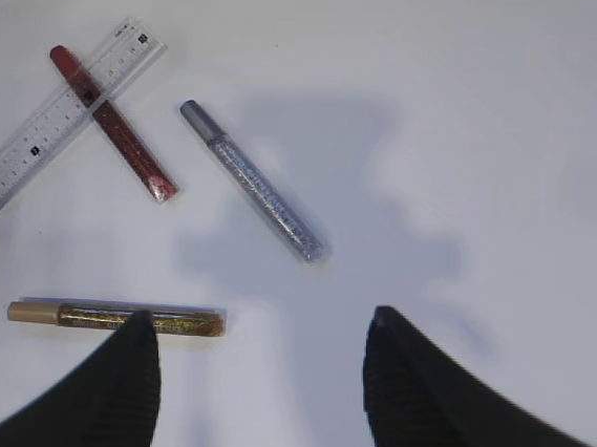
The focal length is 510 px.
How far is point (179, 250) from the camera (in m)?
0.32
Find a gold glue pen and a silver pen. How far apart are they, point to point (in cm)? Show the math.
Gold glue pen: at (185, 321), depth ≈ 29.8 cm
Silver pen: at (259, 190), depth ≈ 31.0 cm
Offset in the image plane ≈ 8.8 cm
Depth offset = 31.0 − 29.8 = 1.2 cm
Distance = √(offset in the image plane² + depth offset²) = √(8.8² + 1.2²) = 8.9 cm
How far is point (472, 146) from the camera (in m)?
0.31
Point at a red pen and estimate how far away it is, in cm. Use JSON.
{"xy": [83, 83], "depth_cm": 33.5}
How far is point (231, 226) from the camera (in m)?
0.32
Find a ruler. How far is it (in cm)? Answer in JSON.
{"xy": [131, 46], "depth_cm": 32.8}
